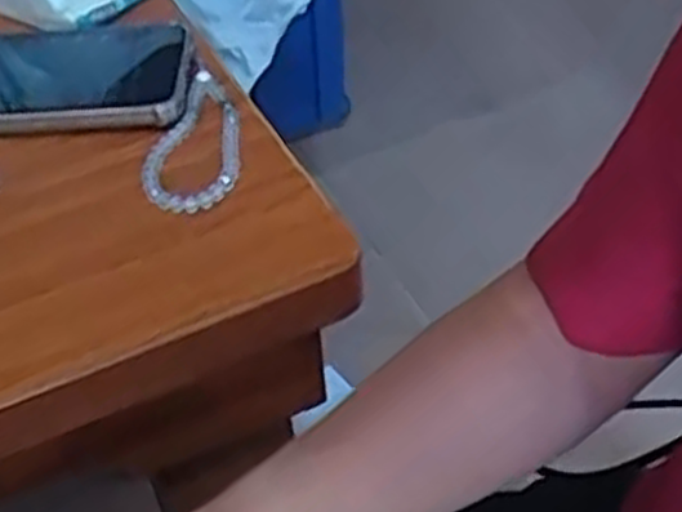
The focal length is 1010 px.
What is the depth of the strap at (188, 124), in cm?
53.0
